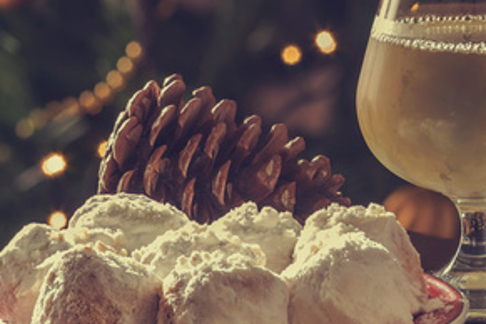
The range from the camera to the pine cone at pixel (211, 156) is 0.778 m.
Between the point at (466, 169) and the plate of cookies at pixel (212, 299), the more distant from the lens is the point at (466, 169).
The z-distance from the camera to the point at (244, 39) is 1.321 m.
